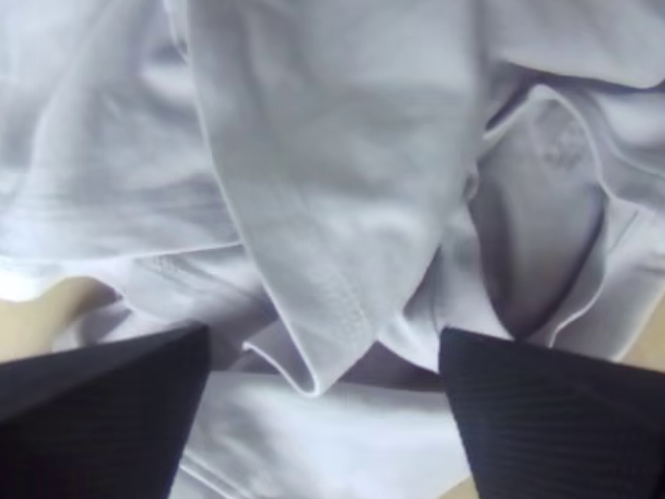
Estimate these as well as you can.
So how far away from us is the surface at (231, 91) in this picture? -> 14.1 cm
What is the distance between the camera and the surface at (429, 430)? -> 17.1 cm
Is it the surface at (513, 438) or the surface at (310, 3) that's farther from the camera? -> the surface at (310, 3)
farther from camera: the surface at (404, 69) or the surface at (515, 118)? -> the surface at (515, 118)
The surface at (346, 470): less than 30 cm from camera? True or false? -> true
